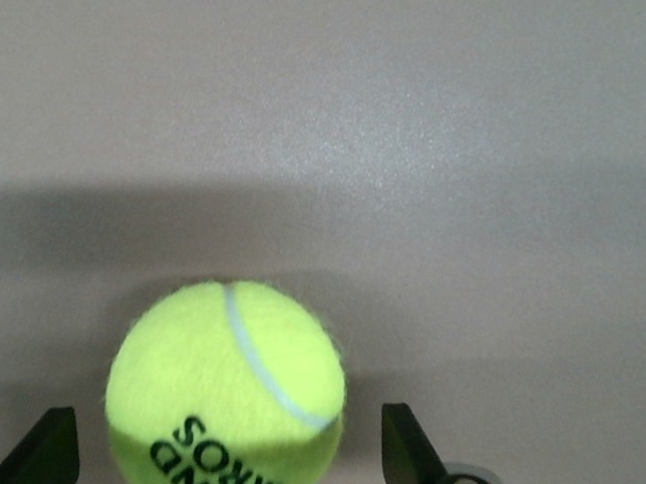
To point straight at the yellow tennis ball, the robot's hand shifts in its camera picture up.
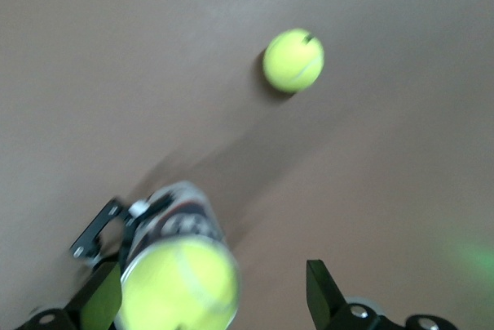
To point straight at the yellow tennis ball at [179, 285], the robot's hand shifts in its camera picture down.
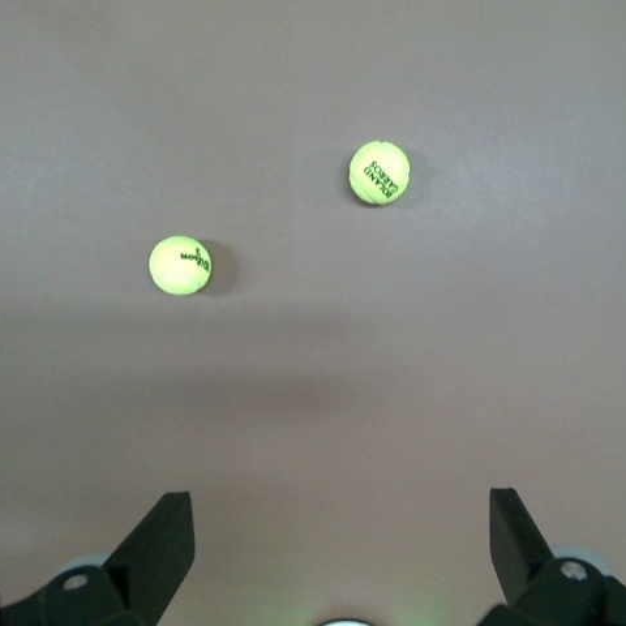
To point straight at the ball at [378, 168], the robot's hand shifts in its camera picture up.
